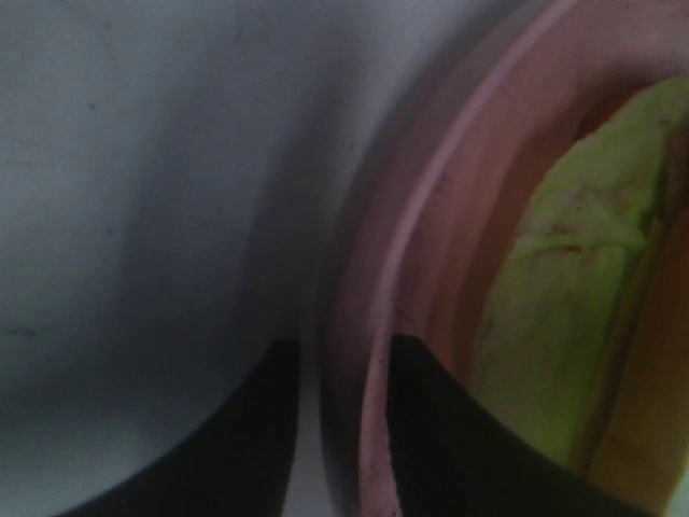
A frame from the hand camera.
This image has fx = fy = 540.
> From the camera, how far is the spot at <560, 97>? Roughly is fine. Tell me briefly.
Looks like 0.13 m.
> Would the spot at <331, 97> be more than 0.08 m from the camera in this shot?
Yes.
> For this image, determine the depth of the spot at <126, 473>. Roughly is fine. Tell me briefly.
I'd say 0.11 m.
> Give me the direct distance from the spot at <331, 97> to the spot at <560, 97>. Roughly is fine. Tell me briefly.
roughly 0.05 m
